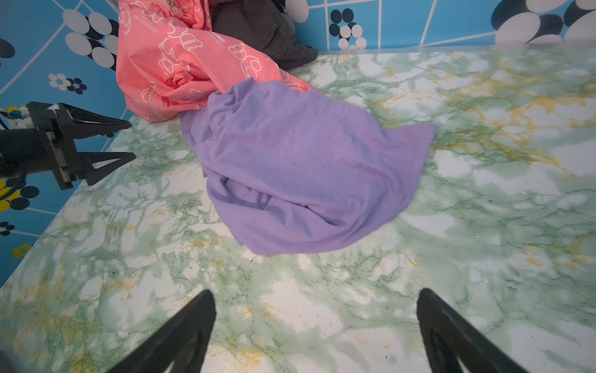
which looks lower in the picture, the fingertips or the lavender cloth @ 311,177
the fingertips
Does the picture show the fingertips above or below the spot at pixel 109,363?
above
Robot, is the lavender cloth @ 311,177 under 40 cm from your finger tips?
yes
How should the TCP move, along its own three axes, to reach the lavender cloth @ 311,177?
right: 0.3 cm, down: 5.3 cm and forward: 22.6 cm
